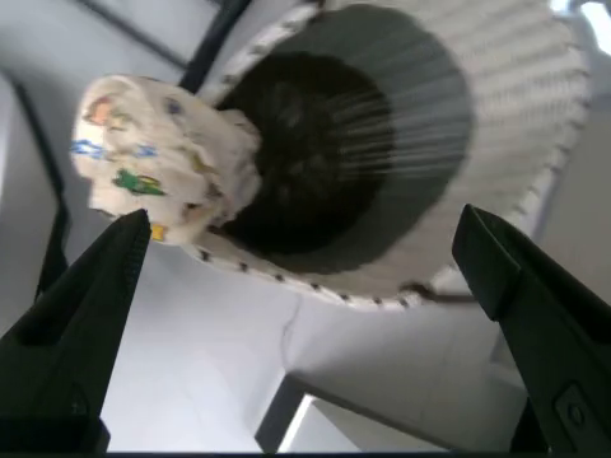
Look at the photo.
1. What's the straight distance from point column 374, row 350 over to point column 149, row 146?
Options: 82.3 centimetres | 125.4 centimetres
82.3 centimetres
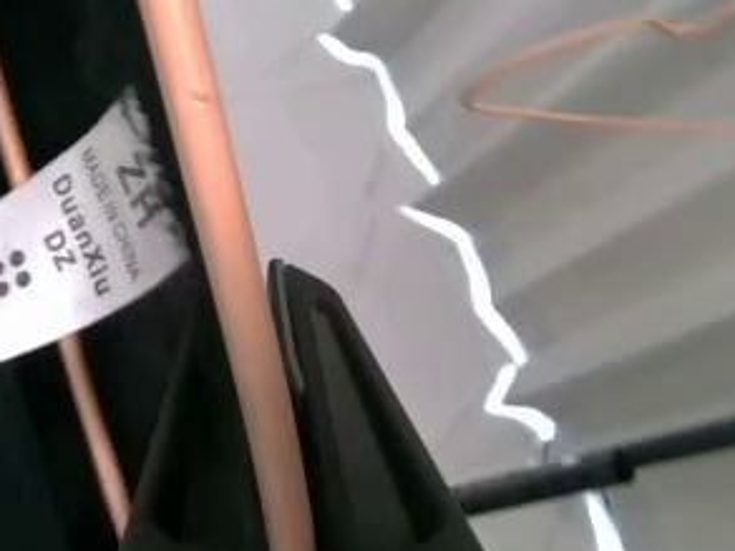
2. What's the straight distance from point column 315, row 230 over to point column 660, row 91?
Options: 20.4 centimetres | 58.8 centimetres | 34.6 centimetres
58.8 centimetres
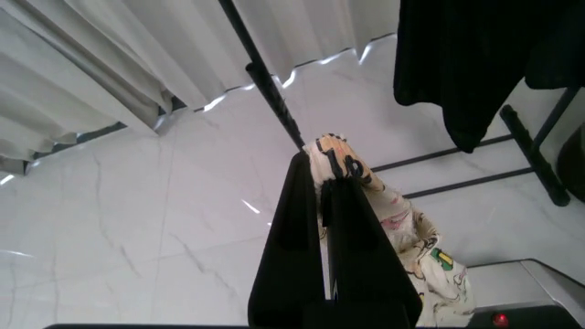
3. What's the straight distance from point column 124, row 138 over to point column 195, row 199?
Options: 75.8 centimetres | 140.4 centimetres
75.8 centimetres
